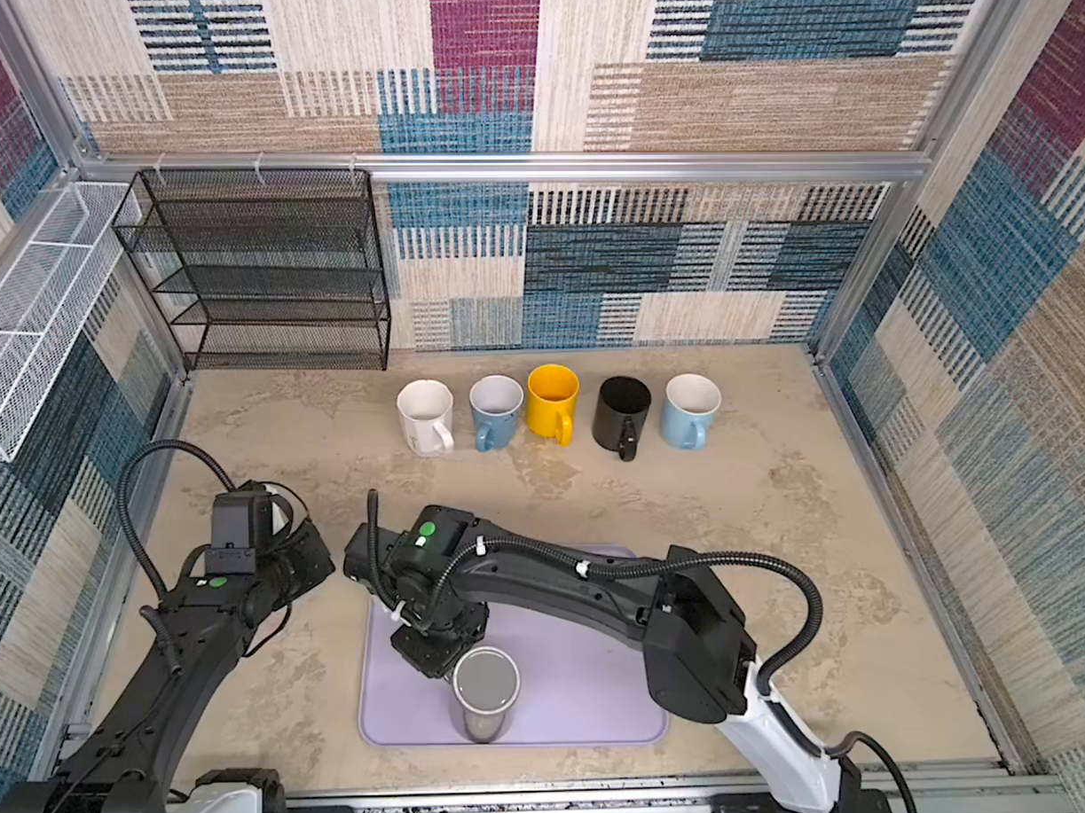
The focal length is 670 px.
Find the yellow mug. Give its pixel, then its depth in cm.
(552, 392), 104.7 cm
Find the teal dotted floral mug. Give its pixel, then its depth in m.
(496, 399), 1.070 m
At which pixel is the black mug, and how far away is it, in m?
(621, 408), 1.024 m
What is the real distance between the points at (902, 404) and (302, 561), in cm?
93.2
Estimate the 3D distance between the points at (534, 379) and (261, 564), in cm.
52.6
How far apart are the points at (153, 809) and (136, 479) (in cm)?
82.4
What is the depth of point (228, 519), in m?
0.666
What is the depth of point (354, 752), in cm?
81.7
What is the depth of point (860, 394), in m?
1.171
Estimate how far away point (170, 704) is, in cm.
49.1
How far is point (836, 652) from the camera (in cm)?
88.4
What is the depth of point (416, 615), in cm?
71.6
